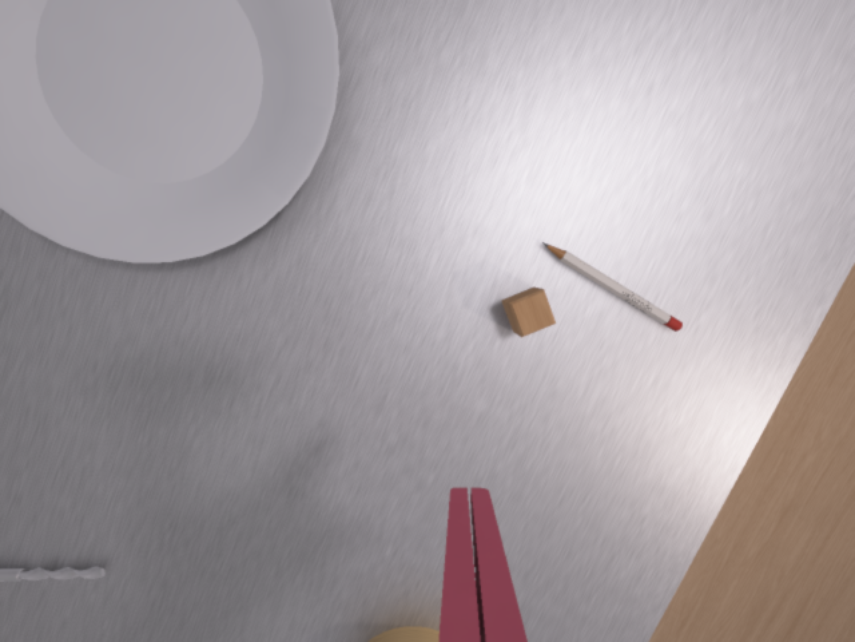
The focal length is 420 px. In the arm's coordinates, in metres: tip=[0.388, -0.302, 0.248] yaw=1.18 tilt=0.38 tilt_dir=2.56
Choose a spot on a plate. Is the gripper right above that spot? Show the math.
Plate: pixel (160, 119)
Where the gripper would land: (432, 363)
Error right in the picture ~ -0.159 m
Error up in the picture ~ 0.143 m
Picture right, in the arm's axes = (cos(yaw), sin(yaw)) = (cos(1.18), sin(1.18)) = (0.381, 0.925)
Picture up, in the arm's axes = (-sin(yaw), cos(yaw)) = (-0.925, 0.381)
Move = error right * picture right + error up * picture up = -0.159 * (0.381, 0.925) + 0.143 * (-0.925, 0.381) = (-0.193, -0.093) m
Goal = tip + move = (0.388, -0.302) + (-0.193, -0.093) = (0.195, -0.395) m
Distance to move = sqrt((-0.193)**2 + (-0.093)**2) = 0.214 m
Lined up (within 0.02 m)? 0.214 >= 0.02, so no
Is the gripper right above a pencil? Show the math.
Pencil: pixel (616, 288)
Where the gripper would land: (432, 363)
Error right in the picture ~ 0.115 m
Error up in the picture ~ 0.049 m
Picture right, in the arm's axes = (cos(yaw), sin(yaw)) = (cos(1.18), sin(1.18)) = (0.381, 0.925)
Picture up, in the arm's axes = (-sin(yaw), cos(yaw)) = (-0.925, 0.381)
Move = error right * picture right + error up * picture up = 0.115 * (0.381, 0.925) + 0.049 * (-0.925, 0.381) = (-0.002, 0.125) m
Goal = tip + move = (0.388, -0.302) + (-0.002, 0.125) = (0.386, -0.177) m
Distance to move = sqrt((-0.002)**2 + 0.125**2) = 0.125 m
Lined up (within 0.02 m)? 0.125 >= 0.02, so no
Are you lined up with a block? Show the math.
Block: pixel (528, 312)
Where the gripper would land: (432, 363)
Error right in the picture ~ 0.054 m
Error up in the picture ~ 0.036 m
Picture right, in the arm's axes = (cos(yaw), sin(yaw)) = (cos(1.18), sin(1.18)) = (0.381, 0.925)
Picture up, in the arm's axes = (-sin(yaw), cos(yaw)) = (-0.925, 0.381)
Move = error right * picture right + error up * picture up = 0.054 * (0.381, 0.925) + 0.036 * (-0.925, 0.381) = (-0.013, 0.064) m
Goal = tip + move = (0.388, -0.302) + (-0.013, 0.064) = (0.375, -0.238) m
Distance to move = sqrt((-0.013)**2 + 0.064**2) = 0.065 m
Lined up (within 0.02 m)? 0.065 >= 0.02, so no
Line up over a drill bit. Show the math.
Drill bit: pixel (44, 574)
Where the gripper would land: (432, 363)
Error right in the picture ~ -0.252 m
Error up in the picture ~ -0.139 m
Picture right, in the arm's axes = (cos(yaw), sin(yaw)) = (cos(1.18), sin(1.18)) = (0.381, 0.925)
Picture up, in the arm's axes = (-sin(yaw), cos(yaw)) = (-0.925, 0.381)
Move = error right * picture right + error up * picture up = -0.252 * (0.381, 0.925) + (-0.139) * (-0.925, 0.381) = (0.033, -0.286) m
Goal = tip + move = (0.388, -0.302) + (0.033, -0.286) = (0.421, -0.588) m
Distance to move = sqrt(0.033**2 + (-0.286)**2) = 0.288 m
Lined up already (within 0.02 m)? 0.288 >= 0.02, so no
